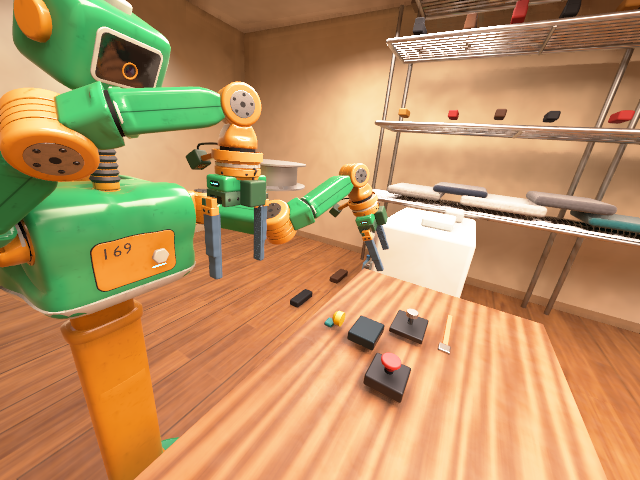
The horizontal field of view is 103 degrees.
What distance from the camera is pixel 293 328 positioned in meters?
1.913

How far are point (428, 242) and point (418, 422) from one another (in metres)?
1.104

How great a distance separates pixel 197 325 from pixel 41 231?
1705 mm

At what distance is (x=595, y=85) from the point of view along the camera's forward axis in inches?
80.55

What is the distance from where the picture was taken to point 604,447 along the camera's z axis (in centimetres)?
128.3

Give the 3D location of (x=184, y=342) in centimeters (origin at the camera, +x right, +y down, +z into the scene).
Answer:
(-89.3, 67.6, 168.6)

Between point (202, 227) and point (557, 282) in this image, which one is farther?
point (202, 227)

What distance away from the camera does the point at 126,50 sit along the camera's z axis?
1.190 ft

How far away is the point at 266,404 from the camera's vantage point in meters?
0.550

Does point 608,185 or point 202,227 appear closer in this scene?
point 608,185

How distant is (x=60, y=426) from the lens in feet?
3.774

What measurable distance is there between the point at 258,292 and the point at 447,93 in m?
2.678

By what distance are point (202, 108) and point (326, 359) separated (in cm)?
62.8

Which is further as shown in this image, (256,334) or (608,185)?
(608,185)

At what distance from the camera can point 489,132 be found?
2127mm

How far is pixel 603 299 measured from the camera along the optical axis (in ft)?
7.659

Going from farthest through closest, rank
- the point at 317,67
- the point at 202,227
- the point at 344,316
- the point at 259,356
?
the point at 202,227, the point at 317,67, the point at 259,356, the point at 344,316

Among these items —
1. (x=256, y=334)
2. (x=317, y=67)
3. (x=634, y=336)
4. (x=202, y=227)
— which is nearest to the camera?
(x=256, y=334)

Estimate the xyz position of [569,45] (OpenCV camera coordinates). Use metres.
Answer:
(1.801, -1.404, 1.847)

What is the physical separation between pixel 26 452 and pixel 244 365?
0.907m

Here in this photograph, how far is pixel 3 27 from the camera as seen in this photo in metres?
1.876

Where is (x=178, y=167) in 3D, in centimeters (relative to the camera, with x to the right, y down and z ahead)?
(-178.6, -91.5, 323.0)

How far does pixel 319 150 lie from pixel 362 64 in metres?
1.064
